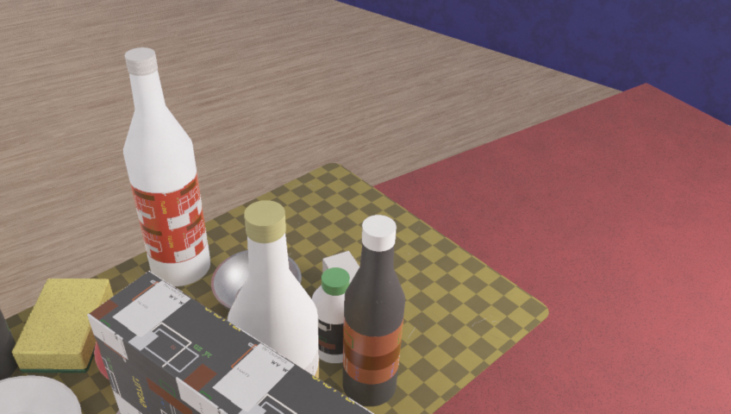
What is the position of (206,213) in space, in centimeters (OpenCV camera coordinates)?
(-50.6, 2.1, 212.6)

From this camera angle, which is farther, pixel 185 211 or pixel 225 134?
pixel 225 134

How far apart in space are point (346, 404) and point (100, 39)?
306.2cm

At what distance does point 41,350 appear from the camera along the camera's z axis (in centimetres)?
71.8

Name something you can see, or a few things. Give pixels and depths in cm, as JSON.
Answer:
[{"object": "bottle", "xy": [331, 314], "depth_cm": 71.3}]

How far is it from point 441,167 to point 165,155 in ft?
1.578

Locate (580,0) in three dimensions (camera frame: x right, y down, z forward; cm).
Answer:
(88.5, -85.0, 275.1)

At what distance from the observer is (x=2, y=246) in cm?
197.8

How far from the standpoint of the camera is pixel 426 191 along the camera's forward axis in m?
1.020

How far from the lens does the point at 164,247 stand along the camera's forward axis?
805mm

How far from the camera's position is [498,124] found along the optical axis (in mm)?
2602

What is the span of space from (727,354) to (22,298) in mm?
1709

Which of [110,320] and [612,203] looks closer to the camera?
[110,320]

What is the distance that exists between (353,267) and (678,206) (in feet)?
1.739

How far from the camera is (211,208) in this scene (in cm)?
214.7

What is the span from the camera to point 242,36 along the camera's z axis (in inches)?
123.17

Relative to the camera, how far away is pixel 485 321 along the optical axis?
819mm

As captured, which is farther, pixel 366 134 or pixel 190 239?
pixel 366 134
